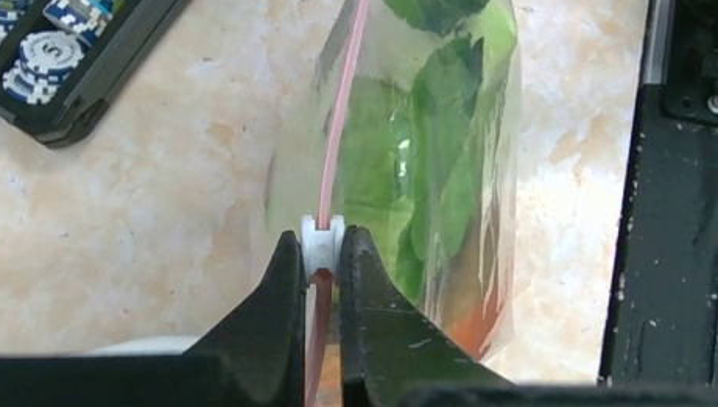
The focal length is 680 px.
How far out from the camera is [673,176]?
46.2 centimetres

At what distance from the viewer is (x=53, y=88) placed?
1.384ft

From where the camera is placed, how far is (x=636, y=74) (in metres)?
0.48

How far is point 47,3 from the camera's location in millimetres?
427

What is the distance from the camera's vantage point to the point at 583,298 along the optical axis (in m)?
0.45

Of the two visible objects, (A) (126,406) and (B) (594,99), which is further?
(B) (594,99)

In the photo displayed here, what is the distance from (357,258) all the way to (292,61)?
0.37 m

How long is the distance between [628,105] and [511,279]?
0.498ft

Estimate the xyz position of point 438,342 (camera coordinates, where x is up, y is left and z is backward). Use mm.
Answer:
(-15, -8, -73)

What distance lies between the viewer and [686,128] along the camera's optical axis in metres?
0.47

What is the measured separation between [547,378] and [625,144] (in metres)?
0.47

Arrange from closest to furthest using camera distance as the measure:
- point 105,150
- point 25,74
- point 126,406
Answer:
1. point 126,406
2. point 25,74
3. point 105,150

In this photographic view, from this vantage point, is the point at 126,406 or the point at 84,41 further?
the point at 84,41

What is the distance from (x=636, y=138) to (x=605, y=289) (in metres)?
0.11

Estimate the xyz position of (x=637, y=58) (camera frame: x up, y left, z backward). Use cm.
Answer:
(10.4, -19.9, -48.3)

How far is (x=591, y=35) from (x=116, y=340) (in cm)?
39.1

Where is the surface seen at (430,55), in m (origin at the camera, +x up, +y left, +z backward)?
(0.043, -0.021, -0.196)

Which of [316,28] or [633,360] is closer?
[633,360]

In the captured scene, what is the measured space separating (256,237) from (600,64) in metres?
0.27

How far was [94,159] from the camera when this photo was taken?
460mm

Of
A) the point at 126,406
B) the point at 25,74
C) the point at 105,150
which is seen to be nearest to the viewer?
the point at 126,406

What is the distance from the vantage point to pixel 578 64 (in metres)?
0.48

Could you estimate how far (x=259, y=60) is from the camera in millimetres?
478
